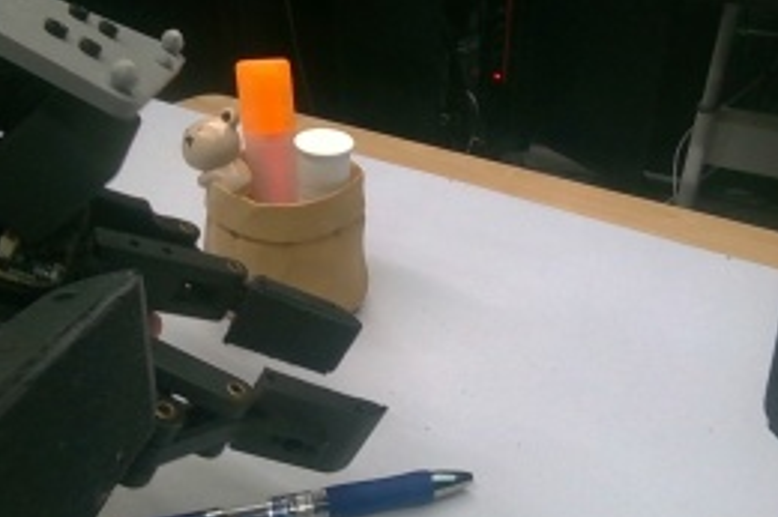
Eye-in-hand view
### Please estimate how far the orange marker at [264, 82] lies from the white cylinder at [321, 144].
Approx. 5.0 centimetres

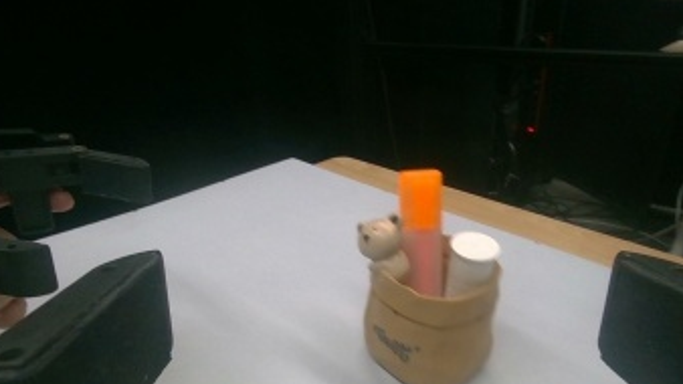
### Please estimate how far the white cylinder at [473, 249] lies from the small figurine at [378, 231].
Approx. 5.4 centimetres

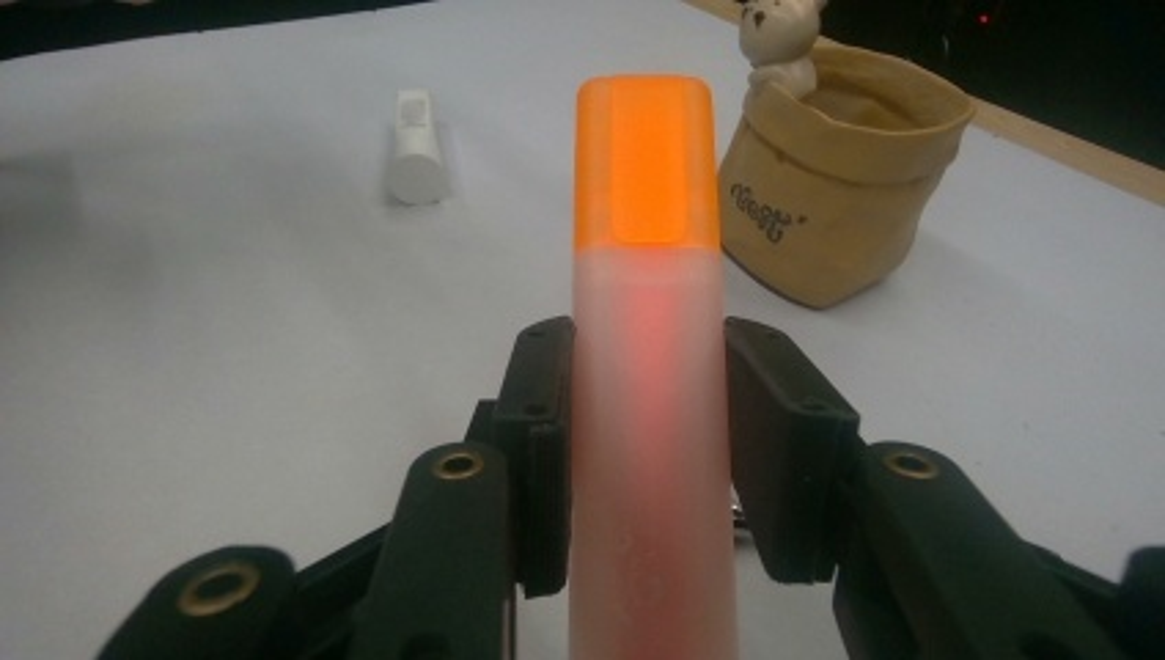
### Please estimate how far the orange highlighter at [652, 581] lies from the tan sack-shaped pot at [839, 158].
Approx. 16.7 centimetres

